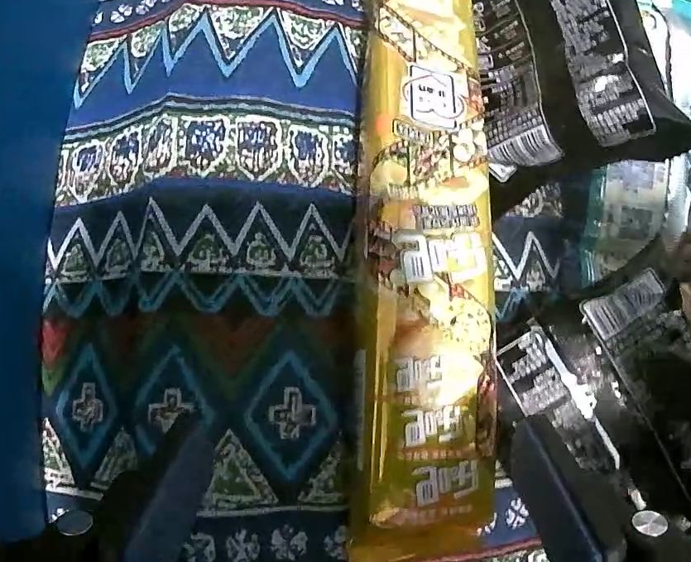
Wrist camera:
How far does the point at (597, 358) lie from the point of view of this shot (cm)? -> Depth: 14.8 cm.
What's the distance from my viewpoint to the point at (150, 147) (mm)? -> Approximately 159 mm.
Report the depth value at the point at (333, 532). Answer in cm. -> About 14.4 cm from the camera.
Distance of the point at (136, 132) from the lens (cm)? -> 16.4 cm or so.
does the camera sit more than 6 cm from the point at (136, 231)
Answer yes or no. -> yes
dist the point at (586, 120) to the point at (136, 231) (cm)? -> I get 14.7 cm.
